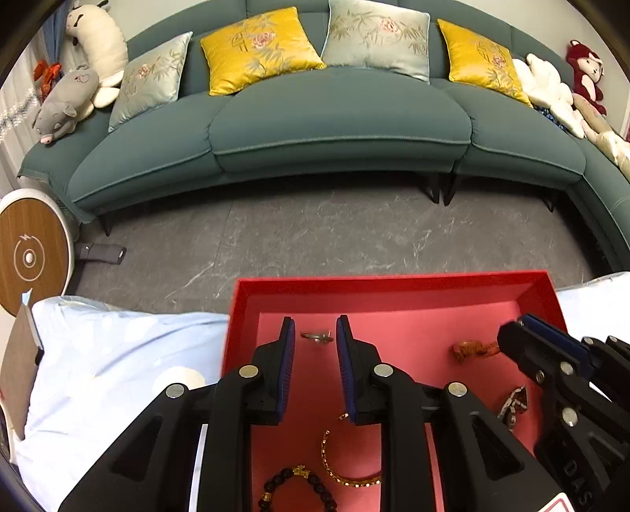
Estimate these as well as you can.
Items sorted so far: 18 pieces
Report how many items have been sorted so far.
So far, 18 pieces have been sorted.
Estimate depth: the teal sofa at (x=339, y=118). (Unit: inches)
19
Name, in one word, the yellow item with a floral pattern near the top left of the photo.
Cushion
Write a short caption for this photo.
Robot gripper over a tray of jewellery
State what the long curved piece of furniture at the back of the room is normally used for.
Sitting or lounging on
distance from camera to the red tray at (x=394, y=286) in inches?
6
